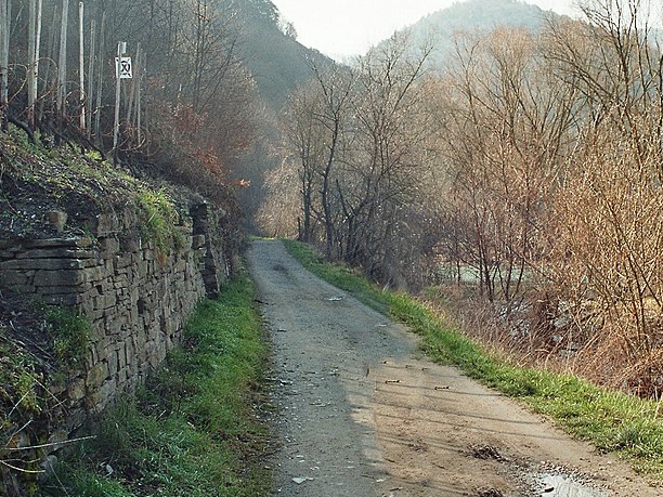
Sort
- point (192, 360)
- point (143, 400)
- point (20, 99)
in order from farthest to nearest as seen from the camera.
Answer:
point (20, 99) > point (192, 360) > point (143, 400)

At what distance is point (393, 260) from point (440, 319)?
10.2 metres

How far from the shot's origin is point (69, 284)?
234 inches

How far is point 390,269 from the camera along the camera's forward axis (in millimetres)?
25561

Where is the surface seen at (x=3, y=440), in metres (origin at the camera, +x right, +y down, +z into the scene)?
(-1.88, 1.10, 4.15)

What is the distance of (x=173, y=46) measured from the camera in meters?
24.9

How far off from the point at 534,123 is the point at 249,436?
52.9ft

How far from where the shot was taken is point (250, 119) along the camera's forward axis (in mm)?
32594

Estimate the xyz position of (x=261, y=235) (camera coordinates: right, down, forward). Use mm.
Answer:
(-4712, -882, 48064)

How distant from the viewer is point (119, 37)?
21.6 meters

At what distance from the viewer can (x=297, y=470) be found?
6.90 m

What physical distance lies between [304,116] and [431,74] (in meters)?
6.56

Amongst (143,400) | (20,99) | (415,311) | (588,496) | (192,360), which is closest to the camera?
(588,496)

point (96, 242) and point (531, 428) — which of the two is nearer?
point (96, 242)

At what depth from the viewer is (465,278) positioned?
909 inches

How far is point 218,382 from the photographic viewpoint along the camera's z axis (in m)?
9.09

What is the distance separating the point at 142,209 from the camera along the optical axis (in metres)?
8.88

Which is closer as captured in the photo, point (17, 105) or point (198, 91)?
point (17, 105)

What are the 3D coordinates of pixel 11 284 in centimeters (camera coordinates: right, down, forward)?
(-262, 29, 588)

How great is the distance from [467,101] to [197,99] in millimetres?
9091

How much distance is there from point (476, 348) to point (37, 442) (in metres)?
8.87

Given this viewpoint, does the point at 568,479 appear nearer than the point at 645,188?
Yes

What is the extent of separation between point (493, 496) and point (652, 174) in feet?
19.7
